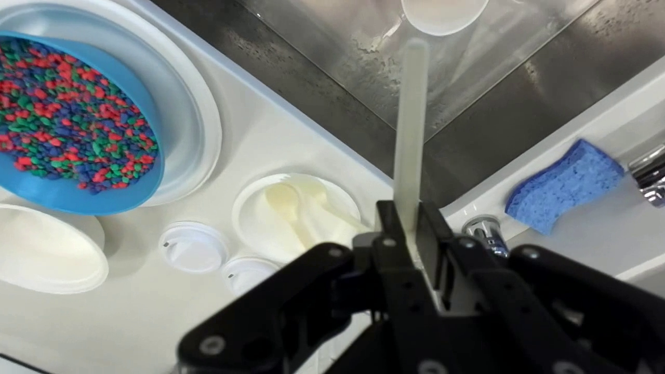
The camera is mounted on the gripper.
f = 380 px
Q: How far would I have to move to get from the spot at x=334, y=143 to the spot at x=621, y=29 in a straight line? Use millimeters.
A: 406 millimeters.
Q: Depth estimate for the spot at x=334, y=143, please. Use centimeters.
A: 40.2 centimeters.
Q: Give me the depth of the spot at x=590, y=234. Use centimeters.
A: 47.9 centimeters.
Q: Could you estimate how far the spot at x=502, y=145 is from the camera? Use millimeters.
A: 597 millimeters.
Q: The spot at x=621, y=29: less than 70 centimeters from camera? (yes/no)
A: Yes.
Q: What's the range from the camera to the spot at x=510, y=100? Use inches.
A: 21.6 inches.
